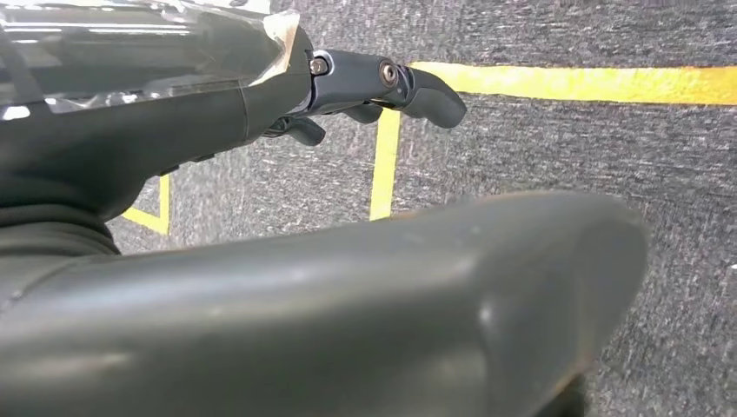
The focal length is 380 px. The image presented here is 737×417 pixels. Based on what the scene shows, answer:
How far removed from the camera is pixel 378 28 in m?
0.293

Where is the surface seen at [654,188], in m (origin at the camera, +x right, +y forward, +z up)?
(0.166, 0.216, 0.014)

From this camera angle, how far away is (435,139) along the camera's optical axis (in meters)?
0.279

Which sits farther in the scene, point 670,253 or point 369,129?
point 369,129

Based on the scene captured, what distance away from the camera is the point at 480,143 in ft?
0.863

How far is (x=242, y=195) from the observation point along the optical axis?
0.388m

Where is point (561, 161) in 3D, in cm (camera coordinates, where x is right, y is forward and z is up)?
(12.3, 23.8, 3.3)

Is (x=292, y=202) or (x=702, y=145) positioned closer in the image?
(x=702, y=145)

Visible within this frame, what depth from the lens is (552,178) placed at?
24.2 centimetres

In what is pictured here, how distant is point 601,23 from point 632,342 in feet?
0.639

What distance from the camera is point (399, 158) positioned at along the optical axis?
0.296 metres

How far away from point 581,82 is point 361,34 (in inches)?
6.61

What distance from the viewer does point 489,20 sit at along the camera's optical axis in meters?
0.252

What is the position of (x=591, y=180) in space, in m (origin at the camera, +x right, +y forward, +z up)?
(0.137, 0.231, 0.020)

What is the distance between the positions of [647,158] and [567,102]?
5.6 centimetres

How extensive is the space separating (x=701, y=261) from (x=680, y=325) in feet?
0.130

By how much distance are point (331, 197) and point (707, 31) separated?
26.5 centimetres

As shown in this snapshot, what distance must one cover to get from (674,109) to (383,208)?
19.6cm

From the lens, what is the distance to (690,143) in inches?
8.12

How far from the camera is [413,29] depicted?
279mm

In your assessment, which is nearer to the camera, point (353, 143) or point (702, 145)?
point (702, 145)
